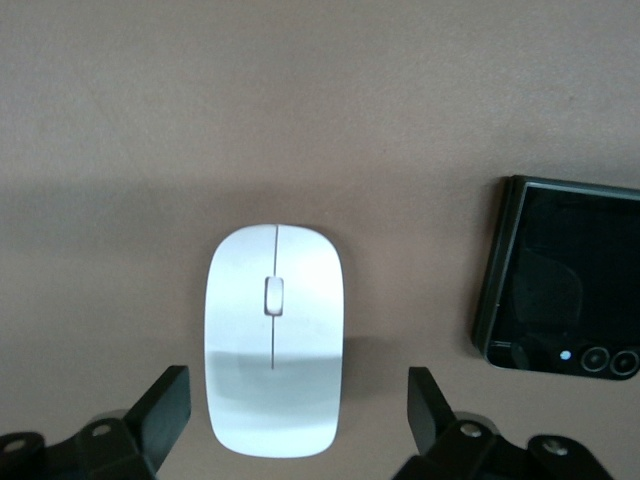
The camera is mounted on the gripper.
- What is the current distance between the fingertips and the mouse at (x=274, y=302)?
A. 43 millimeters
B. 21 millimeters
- A.
